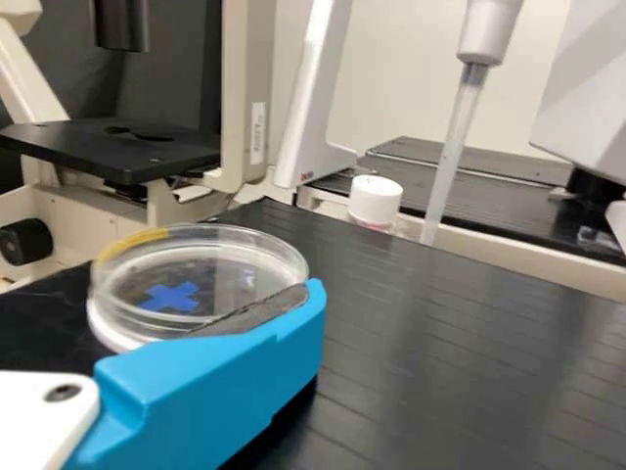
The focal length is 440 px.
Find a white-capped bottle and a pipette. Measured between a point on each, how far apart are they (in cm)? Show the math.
White-capped bottle: at (375, 202), depth: about 27.1 cm
Pipette: at (469, 109), depth: about 26.3 cm
Offset in the image plane: about 7.7 cm
Depth offset = 27.1 - 26.3 = 0.8 cm
Distance = sqrt(offset in the image plane^2 + depth offset^2) = sqrt(7.7^2 + 0.8^2) = 7.7 cm
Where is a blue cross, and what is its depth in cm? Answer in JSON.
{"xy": [170, 297], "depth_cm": 15.5}
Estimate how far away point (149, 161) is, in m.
0.267
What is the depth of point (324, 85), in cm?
30.3
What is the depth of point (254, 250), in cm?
19.2
